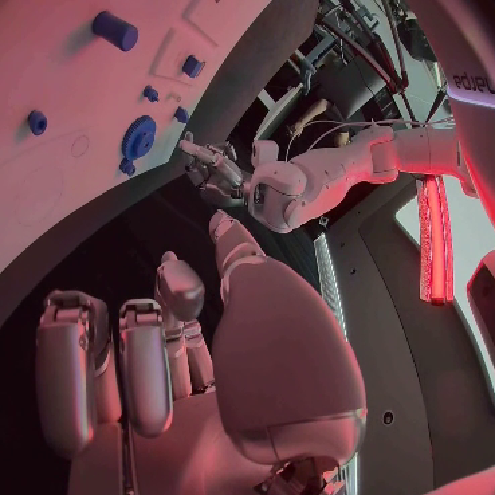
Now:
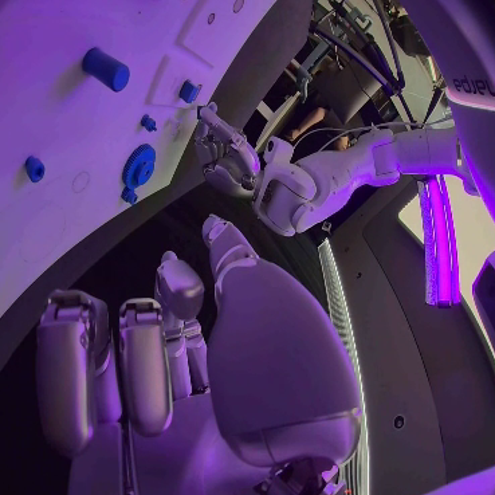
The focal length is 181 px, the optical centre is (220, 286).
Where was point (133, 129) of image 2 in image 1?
[135, 98]
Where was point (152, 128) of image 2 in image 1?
[154, 98]
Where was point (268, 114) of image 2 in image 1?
[270, 103]
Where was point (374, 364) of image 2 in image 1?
[366, 359]
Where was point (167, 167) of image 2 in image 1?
[166, 142]
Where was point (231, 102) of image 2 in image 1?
[232, 86]
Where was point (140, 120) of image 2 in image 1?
[142, 89]
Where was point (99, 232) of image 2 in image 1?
[96, 203]
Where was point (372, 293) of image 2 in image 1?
[366, 289]
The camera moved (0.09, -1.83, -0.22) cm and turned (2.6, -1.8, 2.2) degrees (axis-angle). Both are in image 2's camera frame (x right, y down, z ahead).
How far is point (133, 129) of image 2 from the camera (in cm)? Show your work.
In image 1: (135, 98)
Lens distortion: too large to triangulate
Estimated depth ≈ 17.3 cm
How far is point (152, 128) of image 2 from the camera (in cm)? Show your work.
In image 1: (154, 98)
Lens distortion: too large to triangulate
Estimated depth ≈ 18.2 cm
